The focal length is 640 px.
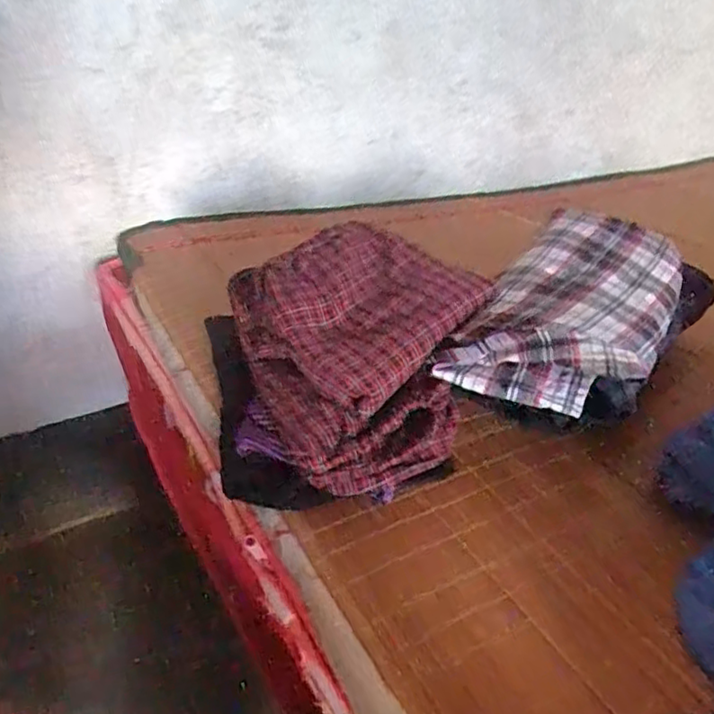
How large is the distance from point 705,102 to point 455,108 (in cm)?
71.9

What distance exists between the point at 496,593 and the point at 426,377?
17.9cm

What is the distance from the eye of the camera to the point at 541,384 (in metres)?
0.518

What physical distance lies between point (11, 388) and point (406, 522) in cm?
105.8

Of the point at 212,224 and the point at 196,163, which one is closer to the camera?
the point at 212,224

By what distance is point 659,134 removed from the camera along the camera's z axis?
1.602 metres

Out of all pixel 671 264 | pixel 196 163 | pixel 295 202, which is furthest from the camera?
pixel 295 202

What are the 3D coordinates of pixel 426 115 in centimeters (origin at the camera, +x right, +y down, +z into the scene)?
(14.2, -49.3, 131.4)

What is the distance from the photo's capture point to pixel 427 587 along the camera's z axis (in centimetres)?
45.0

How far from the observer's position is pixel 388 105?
49.83 inches

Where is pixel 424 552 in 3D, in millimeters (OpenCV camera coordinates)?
(50, 144, 475)

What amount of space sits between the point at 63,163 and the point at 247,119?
1.183ft

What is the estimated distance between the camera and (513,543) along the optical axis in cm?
48.5

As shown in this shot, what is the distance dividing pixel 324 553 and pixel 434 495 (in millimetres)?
106

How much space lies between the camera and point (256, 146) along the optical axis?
131.6 cm

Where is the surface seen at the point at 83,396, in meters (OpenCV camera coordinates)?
(-0.546, 0.078, 1.283)

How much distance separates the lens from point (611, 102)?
145.0 centimetres

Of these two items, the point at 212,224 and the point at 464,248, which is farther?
the point at 464,248

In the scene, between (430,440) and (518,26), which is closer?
(430,440)

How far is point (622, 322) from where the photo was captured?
541 millimetres

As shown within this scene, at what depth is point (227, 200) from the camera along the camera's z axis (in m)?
1.366

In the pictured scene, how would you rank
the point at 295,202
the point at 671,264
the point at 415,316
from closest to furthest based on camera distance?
the point at 415,316, the point at 671,264, the point at 295,202

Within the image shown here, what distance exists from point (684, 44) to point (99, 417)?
1500 millimetres
